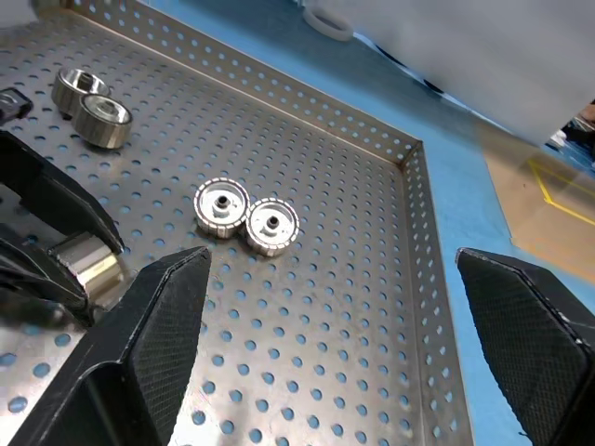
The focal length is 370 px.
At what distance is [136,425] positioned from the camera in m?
0.064

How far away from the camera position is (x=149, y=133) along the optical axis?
0.291 m

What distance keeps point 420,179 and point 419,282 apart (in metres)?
0.121

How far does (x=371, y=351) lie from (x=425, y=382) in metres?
0.037

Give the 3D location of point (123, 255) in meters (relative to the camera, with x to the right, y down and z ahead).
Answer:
(-0.100, 0.018, 0.216)

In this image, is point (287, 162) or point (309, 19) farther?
point (309, 19)

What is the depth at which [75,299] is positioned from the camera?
0.516 ft

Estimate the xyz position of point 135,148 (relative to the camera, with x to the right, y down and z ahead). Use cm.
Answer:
(-11.8, -5.7, 27.5)

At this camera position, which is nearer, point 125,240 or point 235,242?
point 125,240

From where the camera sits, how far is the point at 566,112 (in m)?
0.631

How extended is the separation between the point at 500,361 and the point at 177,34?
1.270 ft

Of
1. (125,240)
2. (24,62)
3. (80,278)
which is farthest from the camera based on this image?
(24,62)

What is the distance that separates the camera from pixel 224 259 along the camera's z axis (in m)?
0.241

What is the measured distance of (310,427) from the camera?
7.62 inches

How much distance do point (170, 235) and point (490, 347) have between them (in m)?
0.198

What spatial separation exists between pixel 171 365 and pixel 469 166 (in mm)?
502

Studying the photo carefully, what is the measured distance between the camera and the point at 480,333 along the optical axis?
0.296 feet

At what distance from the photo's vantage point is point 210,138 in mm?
314

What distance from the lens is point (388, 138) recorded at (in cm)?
39.9

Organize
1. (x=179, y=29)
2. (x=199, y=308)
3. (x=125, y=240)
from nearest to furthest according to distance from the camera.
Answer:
(x=199, y=308) → (x=125, y=240) → (x=179, y=29)

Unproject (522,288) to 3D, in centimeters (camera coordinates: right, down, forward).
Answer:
(4.7, 1.3, 7.4)

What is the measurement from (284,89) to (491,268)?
0.334 metres

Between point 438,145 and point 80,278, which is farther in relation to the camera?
point 438,145
